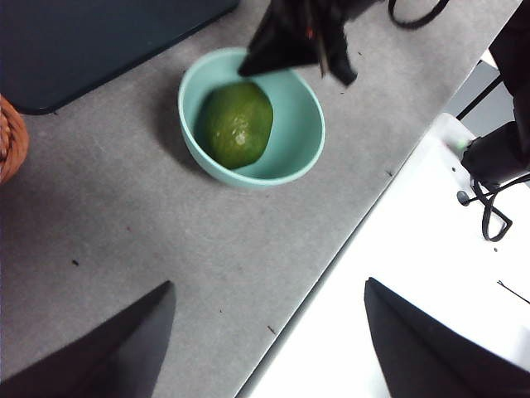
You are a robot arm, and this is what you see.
What would it take, sideways and vertically, for the arm to point at the brown wicker basket seen at <13, 133>?
[a] left 155 millimeters, then up 29 millimeters
[b] left 155 millimeters, then down 29 millimeters
[c] right 155 millimeters, then down 29 millimeters
[d] right 155 millimeters, then up 29 millimeters
[a]
How big is the gap between the gripper tips and the bowl seen at <295, 145>?
[a] 505 millimeters
[b] 111 millimeters
[c] 236 millimeters
[c]
what is distance of the brown wicker basket seen at <13, 133> to the camera
[a] 226 millimeters
[b] 402 millimeters
[c] 715 millimeters
[d] 1272 millimeters
[a]
